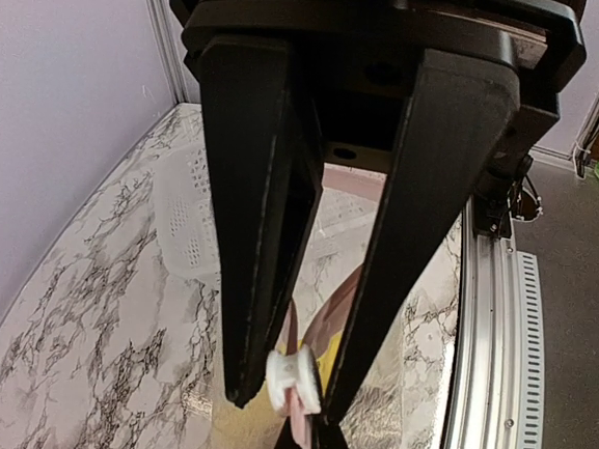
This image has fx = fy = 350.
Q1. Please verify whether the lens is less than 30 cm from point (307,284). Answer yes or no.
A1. no

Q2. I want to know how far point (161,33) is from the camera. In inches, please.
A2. 29.1 in

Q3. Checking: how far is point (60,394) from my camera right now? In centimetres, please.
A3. 37.9 cm

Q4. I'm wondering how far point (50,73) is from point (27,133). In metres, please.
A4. 0.120 m

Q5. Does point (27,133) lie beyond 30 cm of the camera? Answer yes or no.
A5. yes

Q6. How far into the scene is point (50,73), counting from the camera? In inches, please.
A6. 19.5 in

